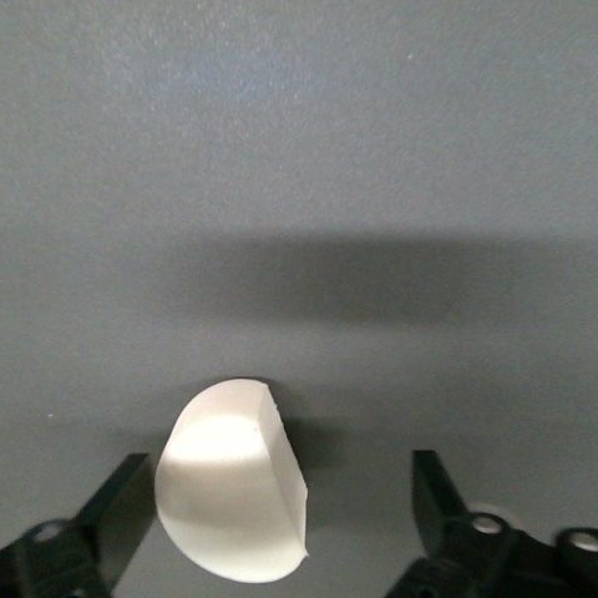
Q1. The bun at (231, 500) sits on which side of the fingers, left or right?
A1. left

